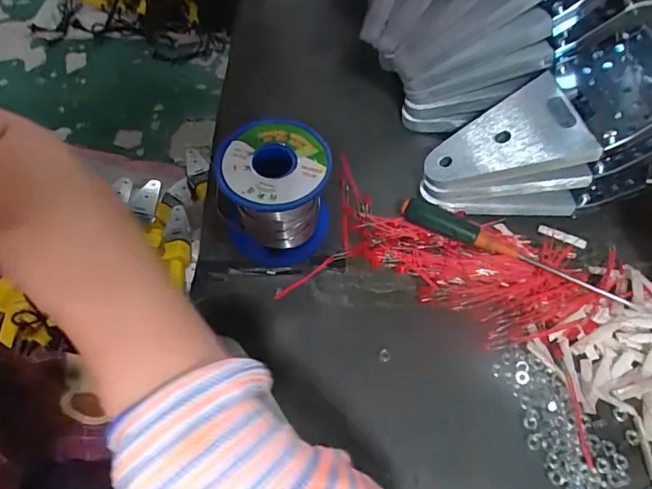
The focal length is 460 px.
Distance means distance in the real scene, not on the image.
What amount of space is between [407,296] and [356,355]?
0.05m

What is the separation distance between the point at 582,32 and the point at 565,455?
0.25 meters

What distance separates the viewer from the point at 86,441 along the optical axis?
30.2 centimetres

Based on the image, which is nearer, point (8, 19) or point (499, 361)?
point (499, 361)

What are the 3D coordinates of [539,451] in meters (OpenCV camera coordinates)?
(0.111, 0.107, 0.236)

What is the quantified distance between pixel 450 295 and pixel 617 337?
3.81 inches

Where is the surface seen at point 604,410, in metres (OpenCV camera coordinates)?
(0.151, 0.089, 0.246)

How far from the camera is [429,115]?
1.133 ft

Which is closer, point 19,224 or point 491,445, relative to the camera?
point 19,224

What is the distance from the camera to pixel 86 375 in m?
0.35

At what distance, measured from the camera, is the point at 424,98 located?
33.3 cm

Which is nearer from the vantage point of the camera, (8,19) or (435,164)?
(435,164)

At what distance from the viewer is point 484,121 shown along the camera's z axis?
0.972 ft

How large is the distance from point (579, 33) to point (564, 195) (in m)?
0.10

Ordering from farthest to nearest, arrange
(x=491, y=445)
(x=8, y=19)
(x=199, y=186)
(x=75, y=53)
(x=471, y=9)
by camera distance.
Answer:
(x=8, y=19), (x=75, y=53), (x=199, y=186), (x=471, y=9), (x=491, y=445)

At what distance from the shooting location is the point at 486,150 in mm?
285

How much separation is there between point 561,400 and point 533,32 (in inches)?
8.64

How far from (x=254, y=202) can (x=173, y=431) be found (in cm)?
13.3

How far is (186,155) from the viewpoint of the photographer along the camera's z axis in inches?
54.70

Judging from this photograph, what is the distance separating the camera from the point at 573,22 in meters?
0.28

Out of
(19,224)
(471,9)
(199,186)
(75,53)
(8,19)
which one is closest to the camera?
(19,224)

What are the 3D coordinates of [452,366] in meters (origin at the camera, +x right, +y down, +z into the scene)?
(0.072, 0.069, 0.259)

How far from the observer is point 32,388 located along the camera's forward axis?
0.28 m
